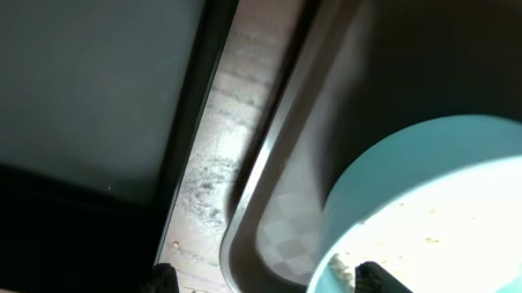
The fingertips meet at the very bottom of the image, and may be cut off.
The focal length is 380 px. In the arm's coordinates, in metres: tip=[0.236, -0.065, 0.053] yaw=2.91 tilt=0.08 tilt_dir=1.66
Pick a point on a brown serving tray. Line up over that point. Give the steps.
Brown serving tray: at (462, 28)
Spot straight below the gripper: (260, 158)
Error right in the picture ≈ 0.066 m
Error up in the picture ≈ 0.051 m
Picture right, in the arm's axes = (cos(yaw), sin(yaw)) = (cos(2.91), sin(2.91)) = (-0.973, 0.230)
Picture up, in the arm's axes = (-sin(yaw), cos(yaw)) = (-0.230, -0.973)
Move = error right * picture right + error up * picture up = 0.066 * (-0.973, 0.230) + 0.051 * (-0.230, -0.973) = (-0.076, -0.034) m
New position = tip + move = (0.236, -0.065) + (-0.076, -0.034) = (0.160, -0.099) m
Length of the move = sqrt((-0.076)^2 + (-0.034)^2) = 0.083 m
Already lined up (within 0.02 m)? 0.083 >= 0.02, so no
